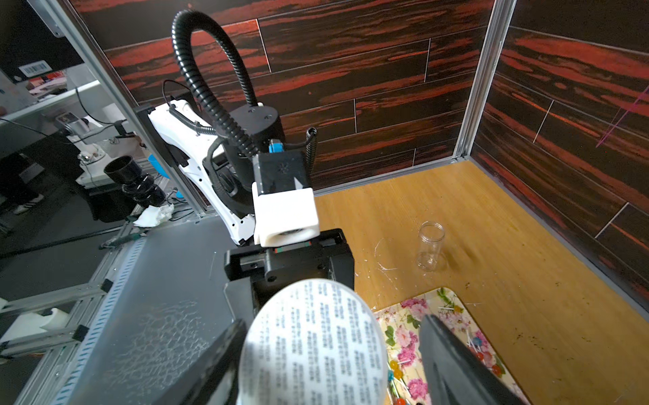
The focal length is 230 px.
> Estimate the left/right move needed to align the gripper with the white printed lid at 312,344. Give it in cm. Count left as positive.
+0.6
